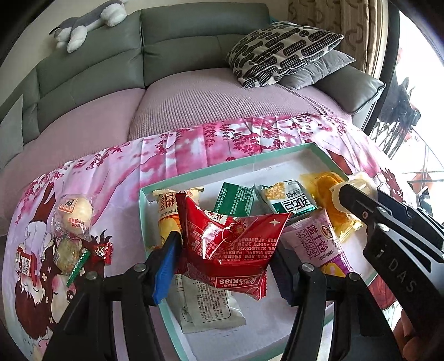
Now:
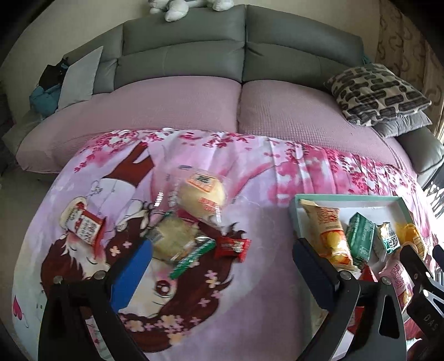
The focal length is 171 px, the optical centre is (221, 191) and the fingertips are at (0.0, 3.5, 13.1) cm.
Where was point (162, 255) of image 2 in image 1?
[61, 270]
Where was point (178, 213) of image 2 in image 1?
[70, 235]
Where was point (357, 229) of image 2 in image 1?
[223, 203]
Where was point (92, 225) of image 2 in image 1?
[27, 261]
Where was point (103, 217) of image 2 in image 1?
[31, 253]
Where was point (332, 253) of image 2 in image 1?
[162, 242]
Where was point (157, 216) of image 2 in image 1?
[59, 241]
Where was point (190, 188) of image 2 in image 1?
[62, 213]
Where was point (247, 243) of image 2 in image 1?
[109, 246]
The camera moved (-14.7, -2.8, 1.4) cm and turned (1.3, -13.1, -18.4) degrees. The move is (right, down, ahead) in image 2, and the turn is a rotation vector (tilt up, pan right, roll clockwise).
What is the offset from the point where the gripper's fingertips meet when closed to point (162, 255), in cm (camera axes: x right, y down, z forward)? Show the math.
In image 1: (61, 270)
Lens distortion: too large to triangulate
Depth ≈ 17.4 cm
Right of the camera ≈ -6.6 cm
Down from the camera ≈ 7.2 cm
From the fingertips = (right, down, depth) - fingertips = (-6.6, 7.2, 17.4) - (0.0, 3.5, 13.1) = (-6.6, 3.7, 4.3) cm
If I closed now, would that point be between the fingertips? no
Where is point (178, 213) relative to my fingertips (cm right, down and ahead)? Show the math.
In image 1: (70, 235)
Lens distortion: too large to triangulate
Depth ≈ 21.3 cm
Right of the camera ≈ -5.4 cm
Down from the camera ≈ 2.9 cm
From the fingertips = (right, down, depth) - fingertips = (-5.4, 2.9, 21.3) - (0.0, 3.5, 13.1) = (-5.4, -0.6, 8.2) cm
If I closed now, would that point be between the fingertips? no
